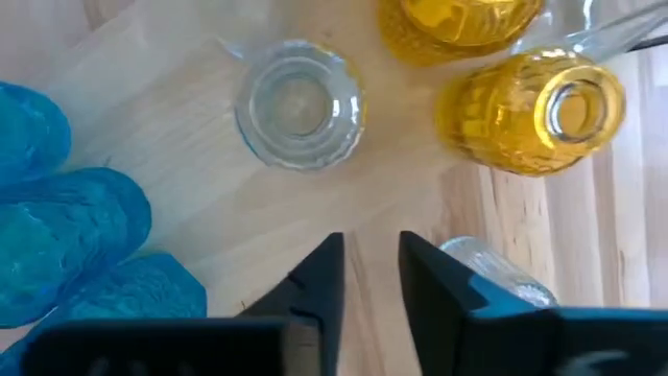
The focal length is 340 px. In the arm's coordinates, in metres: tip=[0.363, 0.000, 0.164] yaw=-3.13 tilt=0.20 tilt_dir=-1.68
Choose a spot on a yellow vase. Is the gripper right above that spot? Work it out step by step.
Yellow vase: pixel (529, 113)
Going straight down, the gripper lands at: (351, 185)
Error right in the image ≈ 0.069 m
Error up in the image ≈ 0.044 m
Image right, in the arm's axes = (cos(yaw), sin(yaw)) = (cos(-3.13), sin(-3.13)) = (-1.000, -0.012)
Image up, in the arm's axes = (-sin(yaw), cos(yaw)) = (0.012, -1.000)
Move = error right × image right + error up × image up = 0.069 × (-1.000, -0.012) + 0.044 × (0.012, -1.000) = (-0.068, -0.045) m
Goal = tip + move = (0.363, 0.000) + (-0.068, -0.045) = (0.295, -0.045) m
Distance to move = √((-0.068)² + (-0.045)²) = 0.082 m
Lined up (within 0.02 m)? 0.082 ≥ 0.02, so no
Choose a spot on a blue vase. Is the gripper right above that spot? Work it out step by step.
Blue vase: pixel (75, 214)
Going straight down, the gripper lands at: (351, 185)
Error right in the image ≈ -0.140 m
Error up in the image ≈ -0.004 m
Image right, in the arm's axes = (cos(yaw), sin(yaw)) = (cos(-3.13), sin(-3.13)) = (-1.000, -0.012)
Image up, in the arm's axes = (-sin(yaw), cos(yaw)) = (0.012, -1.000)
Move = error right × image right + error up × image up = -0.140 × (-1.000, -0.012) + (-0.004) × (0.012, -1.000) = (0.140, 0.006) m
Goal = tip + move = (0.363, 0.000) + (0.140, 0.006) = (0.503, 0.006) m
Distance to move = √(0.140² + 0.006²) = 0.140 m
Lined up (within 0.02 m)? 0.140 ≥ 0.02, so no
